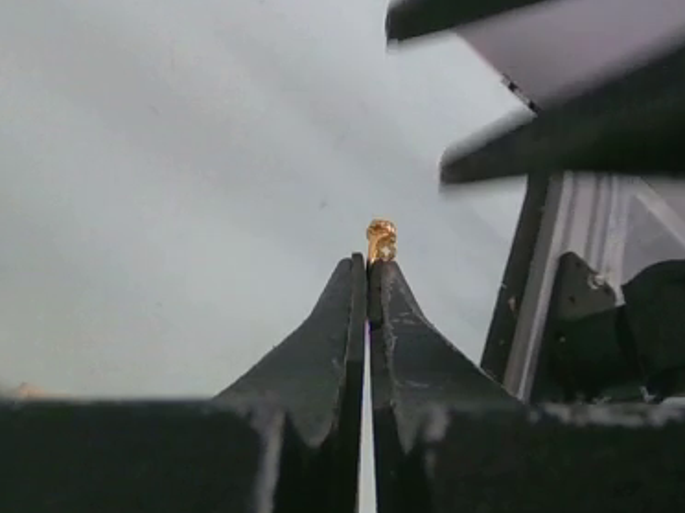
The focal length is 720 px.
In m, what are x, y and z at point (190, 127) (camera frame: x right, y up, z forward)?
(-0.095, 0.081, 0.452)

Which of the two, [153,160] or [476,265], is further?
[476,265]

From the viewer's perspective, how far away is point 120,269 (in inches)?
15.50

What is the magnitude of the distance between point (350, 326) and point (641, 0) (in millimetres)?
666

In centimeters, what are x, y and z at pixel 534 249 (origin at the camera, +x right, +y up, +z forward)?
(16.9, 0.7, 62.6)

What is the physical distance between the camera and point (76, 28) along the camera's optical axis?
42.7cm

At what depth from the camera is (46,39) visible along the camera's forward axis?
16.26 inches

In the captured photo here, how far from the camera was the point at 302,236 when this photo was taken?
1.559 feet

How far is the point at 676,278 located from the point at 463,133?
8.79 inches

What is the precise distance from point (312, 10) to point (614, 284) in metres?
0.370

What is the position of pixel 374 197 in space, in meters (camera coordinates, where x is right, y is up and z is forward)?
(0.024, 0.044, 0.528)

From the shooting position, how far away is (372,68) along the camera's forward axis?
1.897 ft

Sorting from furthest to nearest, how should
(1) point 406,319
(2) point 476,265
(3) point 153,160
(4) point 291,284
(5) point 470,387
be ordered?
(2) point 476,265 → (4) point 291,284 → (3) point 153,160 → (1) point 406,319 → (5) point 470,387

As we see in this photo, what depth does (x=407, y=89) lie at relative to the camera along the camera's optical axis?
595mm

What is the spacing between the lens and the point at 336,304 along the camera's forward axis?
11.7cm

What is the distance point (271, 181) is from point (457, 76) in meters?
0.256

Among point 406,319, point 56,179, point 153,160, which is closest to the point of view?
point 406,319

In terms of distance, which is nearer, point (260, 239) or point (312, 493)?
point (312, 493)

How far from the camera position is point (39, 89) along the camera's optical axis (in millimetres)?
401

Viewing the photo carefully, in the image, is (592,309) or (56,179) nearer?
(56,179)

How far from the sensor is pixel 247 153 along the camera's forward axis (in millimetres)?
471

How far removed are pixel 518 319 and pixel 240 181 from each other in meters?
0.256

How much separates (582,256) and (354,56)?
27.8 centimetres
